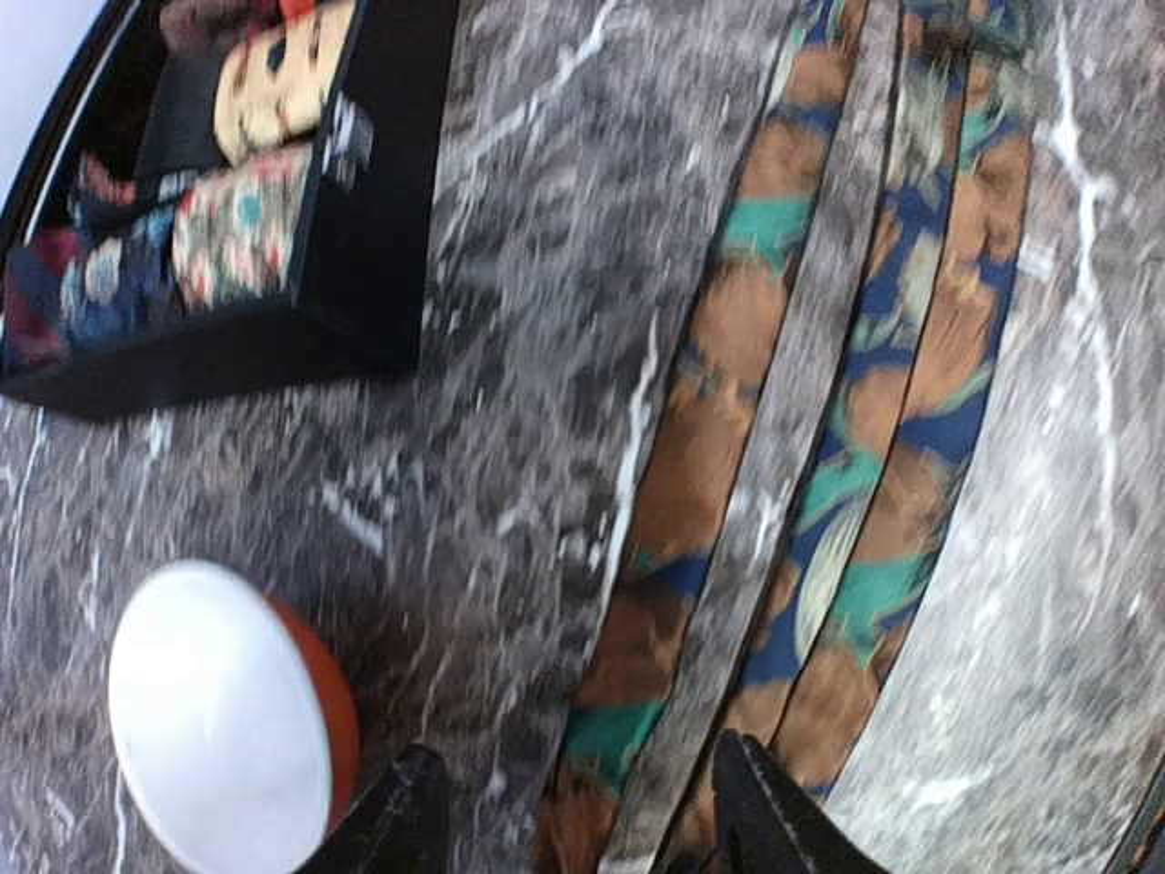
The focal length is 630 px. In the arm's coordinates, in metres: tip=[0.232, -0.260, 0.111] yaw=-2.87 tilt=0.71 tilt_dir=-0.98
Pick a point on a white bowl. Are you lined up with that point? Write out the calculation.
White bowl: pixel (221, 732)
Going straight down, the gripper lands at: (664, 682)
Offset right in the image ≈ -0.165 m
Offset up in the image ≈ -0.030 m
Image right, in the arm's axes = (cos(yaw), sin(yaw)) = (cos(-2.87), sin(-2.87)) = (-0.963, -0.268)
Image up, in the arm's axes = (-sin(yaw), cos(yaw)) = (0.268, -0.963)
Move = offset right * image right + offset up * image up = -0.165 * (-0.963, -0.268) + (-0.030) * (0.268, -0.963) = (0.151, 0.073) m
New position = tip + move = (0.232, -0.260) + (0.151, 0.073) = (0.383, -0.187) m
Length of the move = sqrt(0.151^2 + 0.073^2) = 0.168 m
Lined up (within 0.02 m)? 0.168 >= 0.02, so no
